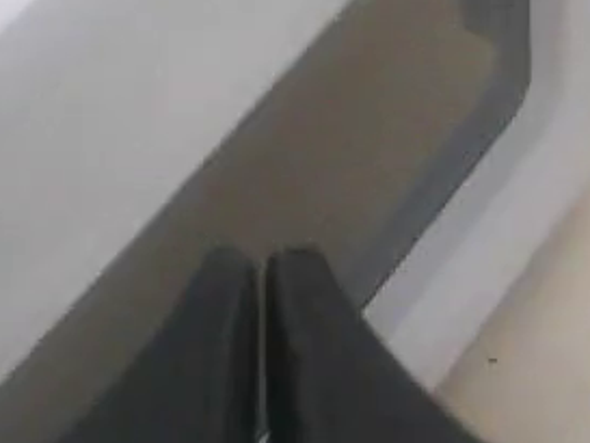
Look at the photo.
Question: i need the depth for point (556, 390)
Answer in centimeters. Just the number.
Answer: 34.2

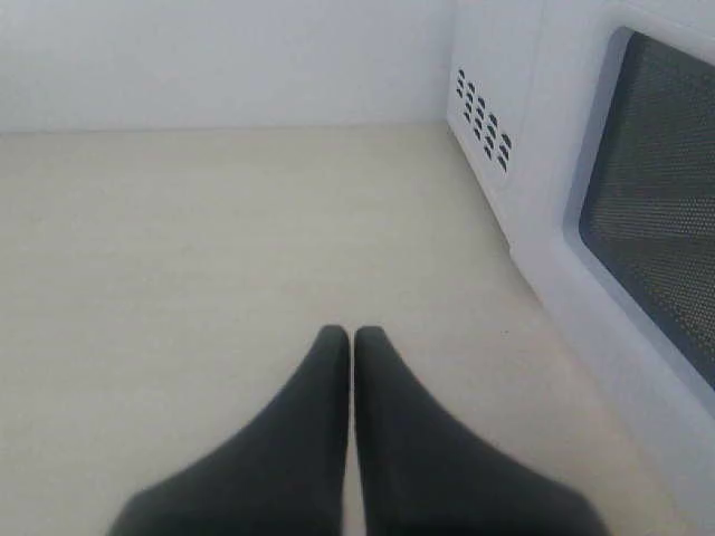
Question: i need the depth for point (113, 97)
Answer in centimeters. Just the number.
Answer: 67.2

